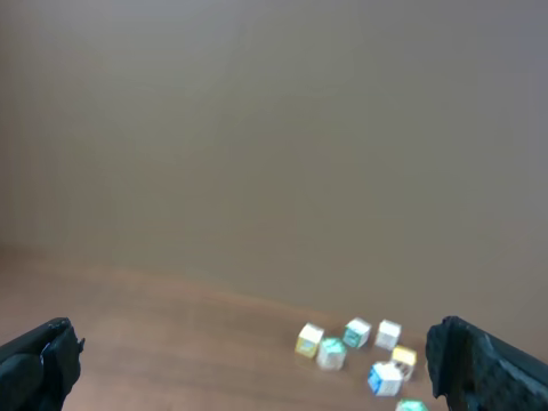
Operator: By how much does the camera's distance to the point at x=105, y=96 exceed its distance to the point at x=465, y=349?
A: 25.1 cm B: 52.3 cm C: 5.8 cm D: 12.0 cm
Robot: B
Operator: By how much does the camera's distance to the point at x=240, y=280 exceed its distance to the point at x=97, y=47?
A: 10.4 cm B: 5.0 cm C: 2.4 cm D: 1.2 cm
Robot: A
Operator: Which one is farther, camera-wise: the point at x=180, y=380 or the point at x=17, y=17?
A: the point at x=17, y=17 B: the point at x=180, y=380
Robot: A
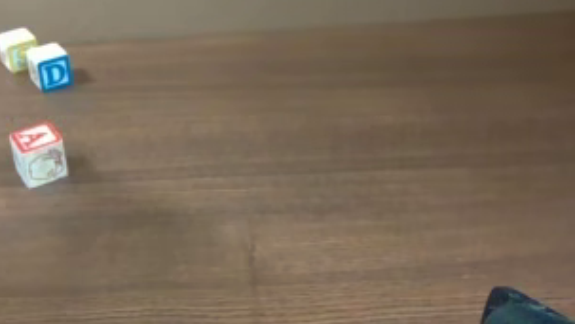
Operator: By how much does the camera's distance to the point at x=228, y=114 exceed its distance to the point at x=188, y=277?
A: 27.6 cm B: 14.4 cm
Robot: B
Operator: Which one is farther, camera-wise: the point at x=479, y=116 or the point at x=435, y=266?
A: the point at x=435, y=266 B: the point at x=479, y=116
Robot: B
